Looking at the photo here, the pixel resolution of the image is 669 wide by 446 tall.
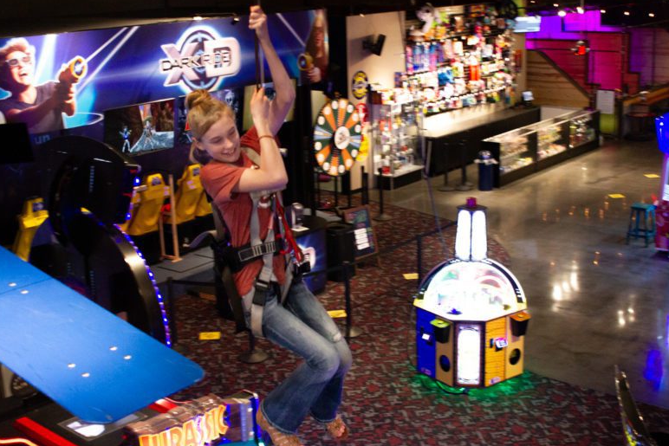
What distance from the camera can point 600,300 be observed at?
10214mm

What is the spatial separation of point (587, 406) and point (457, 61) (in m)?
11.4

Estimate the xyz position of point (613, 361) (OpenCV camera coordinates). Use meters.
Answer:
(2.76, 1.37, 8.55)

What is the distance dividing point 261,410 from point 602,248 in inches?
320

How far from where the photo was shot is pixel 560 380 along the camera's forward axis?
8138 millimetres

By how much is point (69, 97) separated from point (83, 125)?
0.43 meters

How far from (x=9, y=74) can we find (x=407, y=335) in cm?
484

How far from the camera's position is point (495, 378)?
7.90 m

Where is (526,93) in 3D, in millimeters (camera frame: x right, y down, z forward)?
(4520, -3060, 20299)

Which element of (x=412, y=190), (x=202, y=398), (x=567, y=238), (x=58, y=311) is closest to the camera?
(x=58, y=311)

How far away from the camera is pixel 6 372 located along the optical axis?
530cm

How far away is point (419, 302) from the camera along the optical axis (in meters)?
8.01

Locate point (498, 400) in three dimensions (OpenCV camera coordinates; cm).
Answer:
(147, 159, 779)

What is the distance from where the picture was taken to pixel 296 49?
12.2 metres

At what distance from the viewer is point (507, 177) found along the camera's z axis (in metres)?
15.9

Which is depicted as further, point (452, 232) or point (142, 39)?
point (452, 232)

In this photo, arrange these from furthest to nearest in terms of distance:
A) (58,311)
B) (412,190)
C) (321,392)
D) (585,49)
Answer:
(585,49)
(412,190)
(321,392)
(58,311)

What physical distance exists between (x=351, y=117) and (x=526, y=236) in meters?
3.11

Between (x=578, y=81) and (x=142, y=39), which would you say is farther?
(x=578, y=81)

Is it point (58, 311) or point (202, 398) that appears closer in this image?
point (58, 311)

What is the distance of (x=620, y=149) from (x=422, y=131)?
217 inches

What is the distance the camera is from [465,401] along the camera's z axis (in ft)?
25.6

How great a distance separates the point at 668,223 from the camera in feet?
38.3
